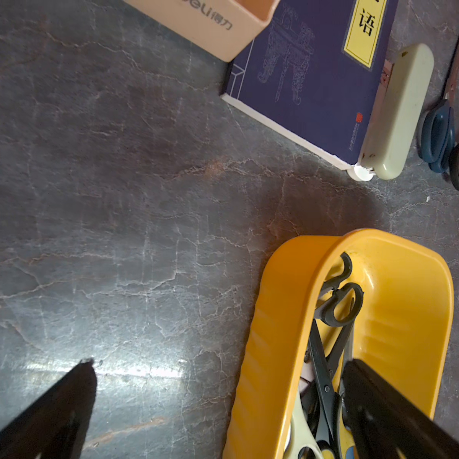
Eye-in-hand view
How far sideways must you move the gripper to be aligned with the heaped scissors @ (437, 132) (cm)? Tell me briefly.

About 24.2 centimeters right, I think.

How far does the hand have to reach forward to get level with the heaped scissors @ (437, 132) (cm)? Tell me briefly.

Close to 23.7 centimeters.

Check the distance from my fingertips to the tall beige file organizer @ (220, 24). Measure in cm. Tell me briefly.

About 16.4 centimeters.

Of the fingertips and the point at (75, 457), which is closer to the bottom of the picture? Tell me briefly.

The point at (75, 457) is nearer the bottom of the picture than the fingertips.

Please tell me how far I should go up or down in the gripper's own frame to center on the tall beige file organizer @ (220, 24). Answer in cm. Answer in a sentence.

The gripper should go 11.8 centimeters up.

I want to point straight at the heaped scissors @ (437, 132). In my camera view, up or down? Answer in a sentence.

Camera frame says up.

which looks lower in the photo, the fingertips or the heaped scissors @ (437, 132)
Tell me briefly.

The fingertips are lower in the photo.

